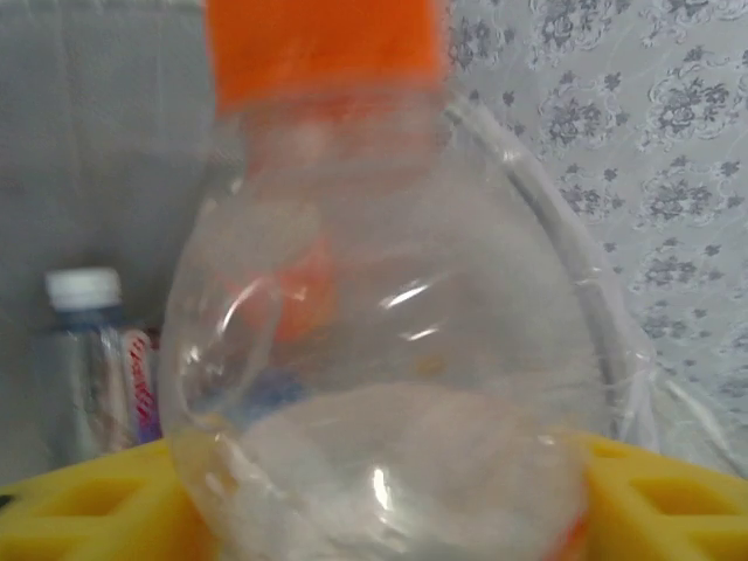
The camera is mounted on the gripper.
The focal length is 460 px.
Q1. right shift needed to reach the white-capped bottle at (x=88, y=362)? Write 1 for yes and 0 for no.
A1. 0

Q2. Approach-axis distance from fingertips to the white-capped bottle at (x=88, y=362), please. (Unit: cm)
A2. Around 11.9 centimetres

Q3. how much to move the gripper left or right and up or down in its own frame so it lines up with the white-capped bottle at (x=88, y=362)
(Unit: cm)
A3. 15.0 centimetres left, 6.5 centimetres down

